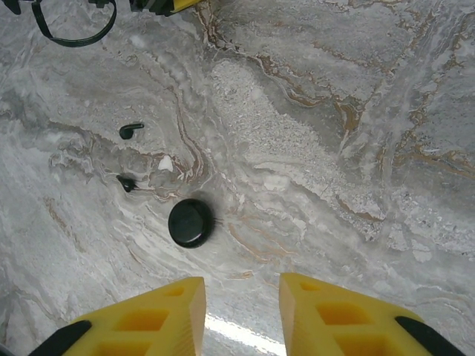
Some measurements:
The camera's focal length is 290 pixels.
Q: Find a round black disc. Give the pixel, then the depth in millimetres.
A: (191, 222), 278 mm
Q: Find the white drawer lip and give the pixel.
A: White drawer lip not found
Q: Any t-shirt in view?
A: No
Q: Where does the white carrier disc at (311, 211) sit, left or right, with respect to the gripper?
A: Not in frame
